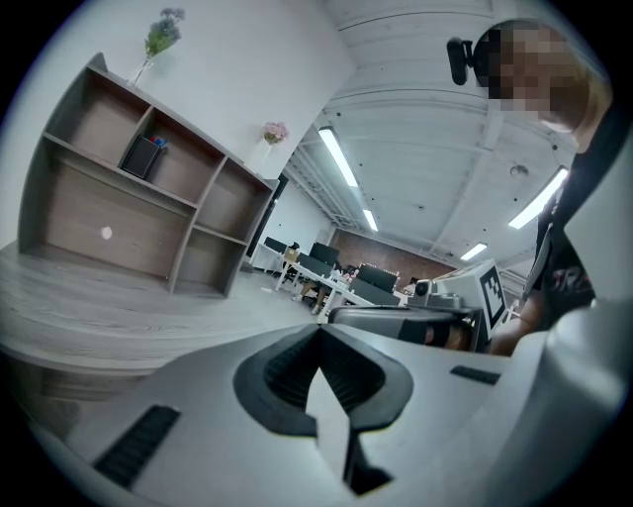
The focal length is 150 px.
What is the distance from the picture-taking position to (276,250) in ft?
7.840

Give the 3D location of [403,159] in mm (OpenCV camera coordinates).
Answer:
(872, -923, 1211)

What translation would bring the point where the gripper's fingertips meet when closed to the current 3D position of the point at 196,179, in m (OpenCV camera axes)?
(-0.328, -0.252, 0.207)

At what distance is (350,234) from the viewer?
12.243 ft

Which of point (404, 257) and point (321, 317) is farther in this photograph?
point (404, 257)

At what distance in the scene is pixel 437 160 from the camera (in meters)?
0.986

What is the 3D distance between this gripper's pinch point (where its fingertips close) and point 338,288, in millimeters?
1499

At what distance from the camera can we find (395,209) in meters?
2.216

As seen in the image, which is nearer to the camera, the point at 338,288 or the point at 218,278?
the point at 218,278

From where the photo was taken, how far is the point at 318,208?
3469mm

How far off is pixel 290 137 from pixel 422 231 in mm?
2835

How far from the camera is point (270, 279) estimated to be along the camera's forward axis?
2.659 meters

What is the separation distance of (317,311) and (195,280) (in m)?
1.788

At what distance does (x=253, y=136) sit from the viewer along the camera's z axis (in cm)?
39.8

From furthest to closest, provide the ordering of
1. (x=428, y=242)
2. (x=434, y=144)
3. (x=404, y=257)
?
(x=404, y=257) → (x=428, y=242) → (x=434, y=144)

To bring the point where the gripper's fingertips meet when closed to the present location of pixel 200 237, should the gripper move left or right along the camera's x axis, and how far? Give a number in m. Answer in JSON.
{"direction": "left", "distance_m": 0.352}

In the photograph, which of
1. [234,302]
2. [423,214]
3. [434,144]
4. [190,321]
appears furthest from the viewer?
[423,214]

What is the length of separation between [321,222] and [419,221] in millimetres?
2184

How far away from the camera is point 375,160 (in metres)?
1.421

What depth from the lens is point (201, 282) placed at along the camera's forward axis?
0.426m

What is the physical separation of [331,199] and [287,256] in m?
1.481

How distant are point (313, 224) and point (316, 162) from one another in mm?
1692

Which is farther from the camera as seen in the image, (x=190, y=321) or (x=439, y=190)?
(x=439, y=190)

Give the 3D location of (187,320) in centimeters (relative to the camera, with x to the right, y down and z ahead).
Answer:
(-28.0, 14.8, 25.3)

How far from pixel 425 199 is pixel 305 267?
71.53 inches

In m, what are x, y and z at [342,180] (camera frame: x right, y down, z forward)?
(0.422, -1.097, 2.111)

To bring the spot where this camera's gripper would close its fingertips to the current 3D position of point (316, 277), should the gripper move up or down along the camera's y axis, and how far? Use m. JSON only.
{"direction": "down", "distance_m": 0.248}
